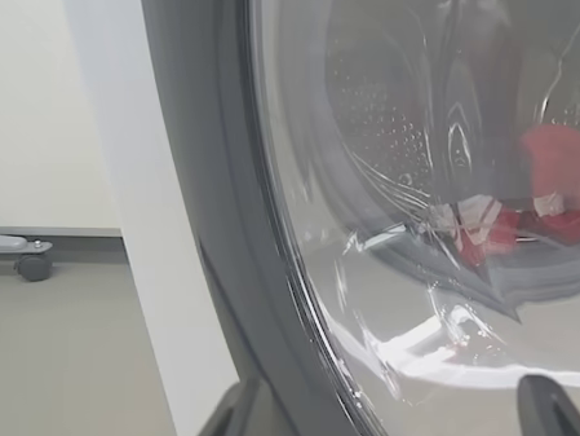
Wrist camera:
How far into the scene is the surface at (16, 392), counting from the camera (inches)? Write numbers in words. thirty-three inches
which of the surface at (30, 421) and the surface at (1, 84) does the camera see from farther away the surface at (1, 84)
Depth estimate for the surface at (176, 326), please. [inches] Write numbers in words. eighteen inches
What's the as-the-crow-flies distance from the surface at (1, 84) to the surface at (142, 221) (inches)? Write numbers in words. twenty-eight inches
